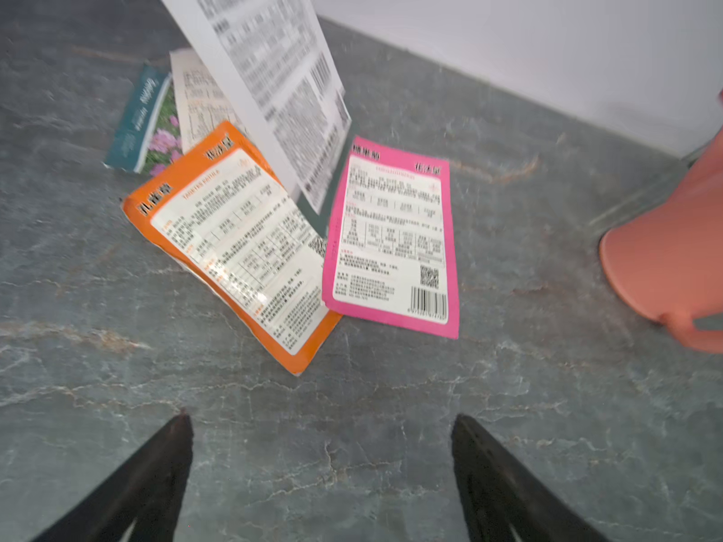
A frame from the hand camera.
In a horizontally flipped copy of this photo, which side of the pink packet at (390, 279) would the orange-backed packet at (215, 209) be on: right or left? right
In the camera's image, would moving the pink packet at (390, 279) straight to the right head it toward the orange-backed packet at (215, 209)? no
